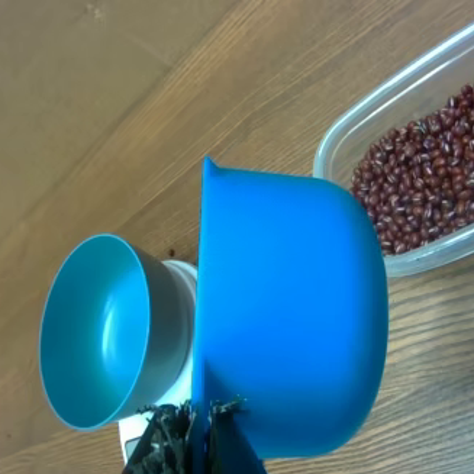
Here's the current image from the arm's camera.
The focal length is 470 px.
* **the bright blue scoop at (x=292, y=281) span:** 67 millimeters
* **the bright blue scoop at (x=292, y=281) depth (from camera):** 103 millimeters
